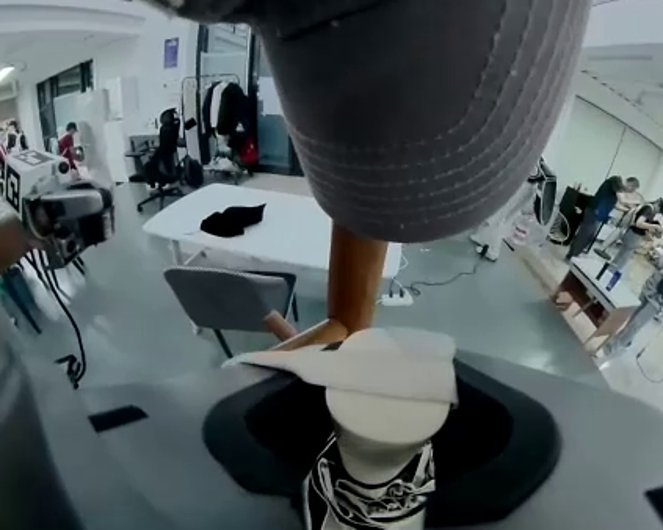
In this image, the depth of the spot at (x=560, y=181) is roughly 256.7 centimeters.
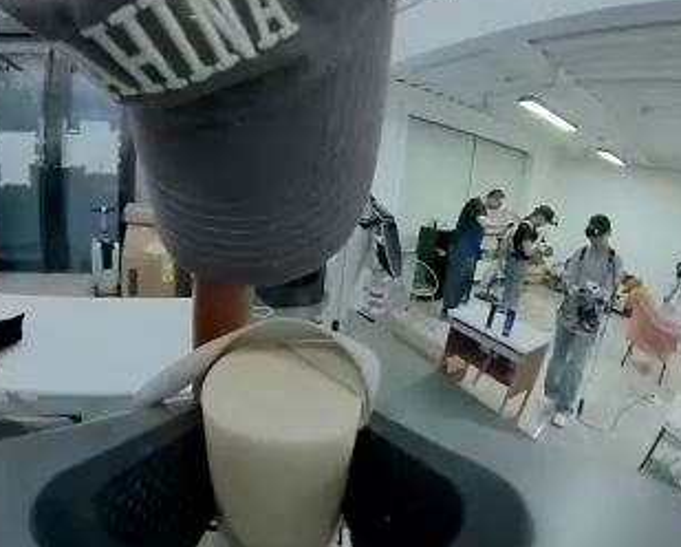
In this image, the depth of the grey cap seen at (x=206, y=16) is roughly 5.6 centimeters.
